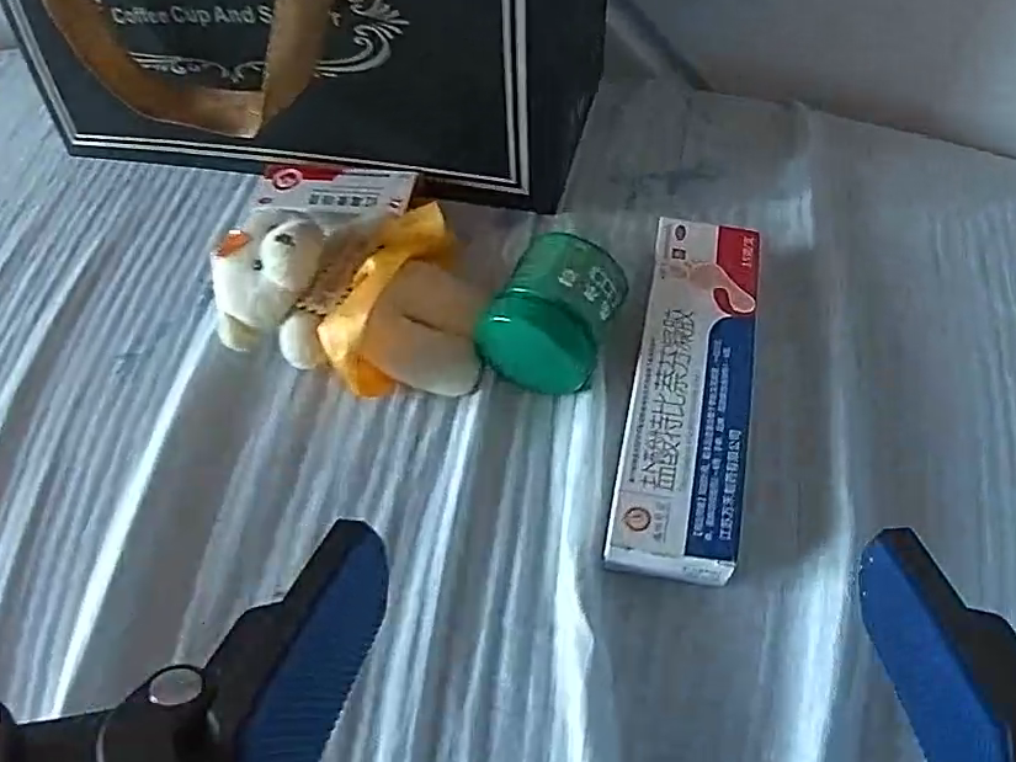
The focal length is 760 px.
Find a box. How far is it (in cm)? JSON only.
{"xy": [687, 399], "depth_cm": 24.8}
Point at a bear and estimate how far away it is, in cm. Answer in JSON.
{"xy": [341, 303], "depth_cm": 25.1}
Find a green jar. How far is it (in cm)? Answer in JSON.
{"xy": [551, 313], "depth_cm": 24.5}
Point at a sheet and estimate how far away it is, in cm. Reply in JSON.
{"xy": [1, 486], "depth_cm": 22.4}
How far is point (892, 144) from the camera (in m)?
0.364
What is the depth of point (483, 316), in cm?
24.9
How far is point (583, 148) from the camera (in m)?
0.345
